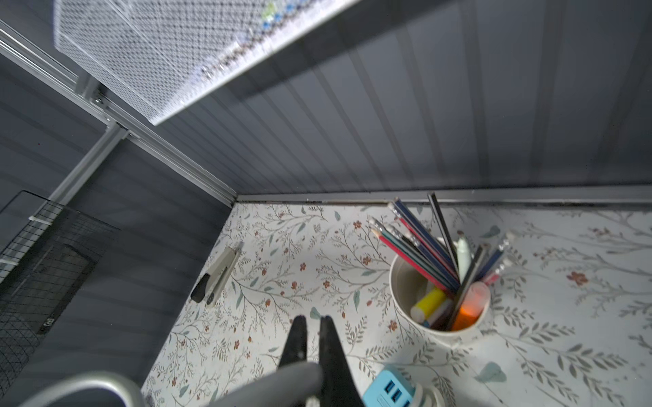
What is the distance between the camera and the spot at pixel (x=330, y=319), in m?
approximately 0.093 metres
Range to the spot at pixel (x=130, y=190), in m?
approximately 0.645 metres
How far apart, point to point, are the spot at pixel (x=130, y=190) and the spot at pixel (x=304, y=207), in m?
approximately 0.499 metres
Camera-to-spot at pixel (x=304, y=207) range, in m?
approximately 0.585 metres
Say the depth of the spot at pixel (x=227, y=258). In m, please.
approximately 0.627 metres
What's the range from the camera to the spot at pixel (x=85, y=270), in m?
approximately 0.472 metres
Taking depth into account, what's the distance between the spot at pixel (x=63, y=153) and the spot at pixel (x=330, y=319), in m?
approximately 0.780 metres
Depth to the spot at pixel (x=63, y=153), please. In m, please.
approximately 0.549 metres
